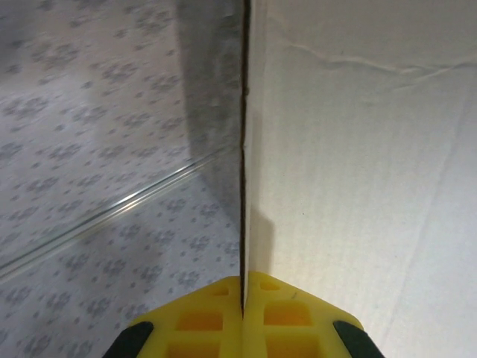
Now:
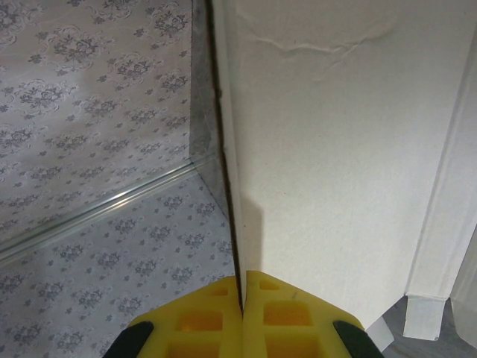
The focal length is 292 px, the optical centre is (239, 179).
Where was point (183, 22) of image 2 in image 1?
[166, 19]
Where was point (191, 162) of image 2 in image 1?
[193, 163]
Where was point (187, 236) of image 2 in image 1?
[192, 239]
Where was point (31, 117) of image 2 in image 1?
[18, 129]
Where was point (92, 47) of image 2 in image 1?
[73, 52]
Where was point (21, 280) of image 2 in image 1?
[29, 292]
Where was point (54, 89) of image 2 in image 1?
[38, 99]
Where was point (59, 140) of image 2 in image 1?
[50, 151]
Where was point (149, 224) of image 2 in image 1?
[153, 228]
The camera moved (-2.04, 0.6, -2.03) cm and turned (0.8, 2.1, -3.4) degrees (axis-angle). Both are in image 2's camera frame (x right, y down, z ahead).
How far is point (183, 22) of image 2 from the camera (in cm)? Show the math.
Match in image 1: (166, 19)
Lens distortion: small
With the camera's turn undone = (166, 19) rotated by (-0.8, -2.1, 3.4) degrees = (165, 18)
Shift in x = 165 − 183 = -18 px
Pixels from centre = 165 − 239 = -74 px
Depth = (focal length × move right − pixels from centre × move ahead) ÷ shift = (292 × (-2.04) − (-74) × (-2.03)) ÷ (-18) = (-595.68 − 150.22) ÷ (-18) = -745.9 ÷ (-18) = 41.4 cm
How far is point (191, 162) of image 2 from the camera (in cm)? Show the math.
Match in image 1: (193, 163)
Lens distortion: small
With the camera's turn undone = (193, 163) rotated by (-0.8, -2.1, 3.4) degrees = (183, 164)
Shift in x = 183 − 191 = -8 px, too small to triangulate
Depth ≈ 78.8 cm
